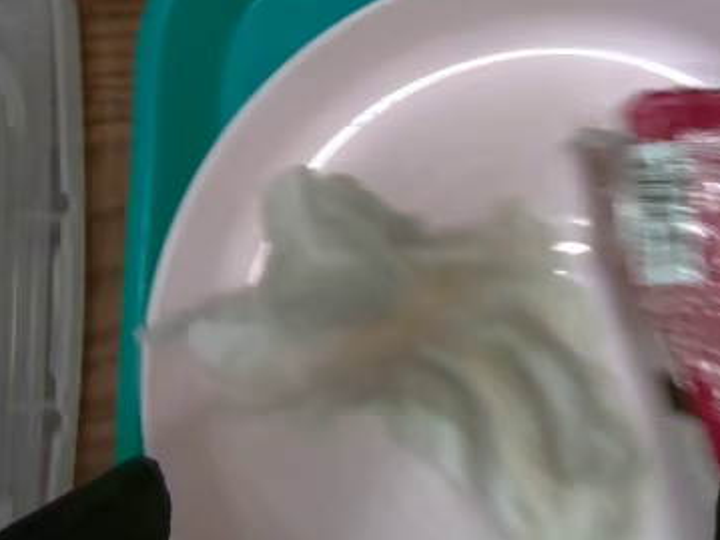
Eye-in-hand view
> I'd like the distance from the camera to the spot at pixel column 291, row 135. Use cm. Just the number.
14.7
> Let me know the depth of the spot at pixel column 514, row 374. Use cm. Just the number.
15.5
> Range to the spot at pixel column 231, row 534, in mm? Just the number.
153
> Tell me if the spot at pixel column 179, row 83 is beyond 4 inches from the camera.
Yes
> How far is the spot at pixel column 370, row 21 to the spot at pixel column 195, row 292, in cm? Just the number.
7.1
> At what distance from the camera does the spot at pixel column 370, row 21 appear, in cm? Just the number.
14.1
